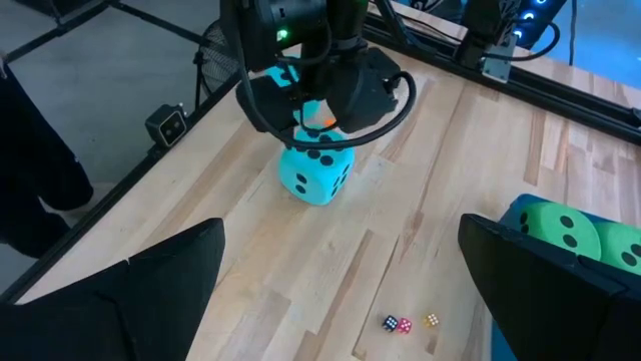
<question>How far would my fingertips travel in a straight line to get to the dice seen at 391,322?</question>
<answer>12.7 in.</answer>
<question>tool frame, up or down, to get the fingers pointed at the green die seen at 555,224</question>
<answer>Down.</answer>
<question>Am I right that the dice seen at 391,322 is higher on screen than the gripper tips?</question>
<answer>No.</answer>
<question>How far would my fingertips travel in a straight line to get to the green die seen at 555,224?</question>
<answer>15.9 in.</answer>
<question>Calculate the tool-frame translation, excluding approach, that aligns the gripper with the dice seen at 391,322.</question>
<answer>Right 2.9 in, down 9.4 in.</answer>
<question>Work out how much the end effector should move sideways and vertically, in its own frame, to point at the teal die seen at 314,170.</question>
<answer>Left 0.6 in, down 3.1 in.</answer>
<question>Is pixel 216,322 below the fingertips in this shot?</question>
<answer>Yes.</answer>
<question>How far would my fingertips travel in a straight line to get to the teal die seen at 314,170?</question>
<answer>11.8 in.</answer>
